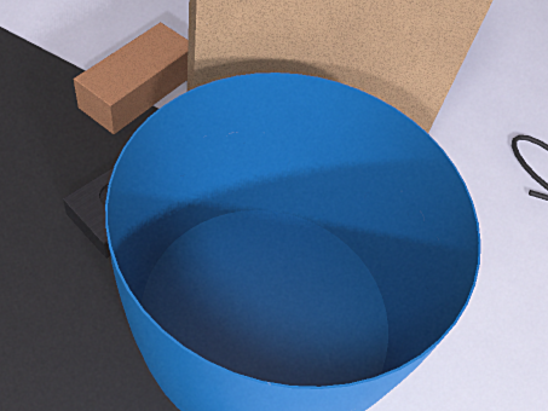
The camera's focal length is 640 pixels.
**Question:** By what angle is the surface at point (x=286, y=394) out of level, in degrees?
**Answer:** 90°

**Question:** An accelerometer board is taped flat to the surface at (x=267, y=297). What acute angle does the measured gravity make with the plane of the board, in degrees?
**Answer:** 90°

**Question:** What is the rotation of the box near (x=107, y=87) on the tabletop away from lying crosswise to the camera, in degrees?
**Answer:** 52°

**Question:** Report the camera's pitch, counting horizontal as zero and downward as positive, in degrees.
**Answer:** 55°

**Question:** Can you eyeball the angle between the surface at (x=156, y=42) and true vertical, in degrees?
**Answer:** 90°

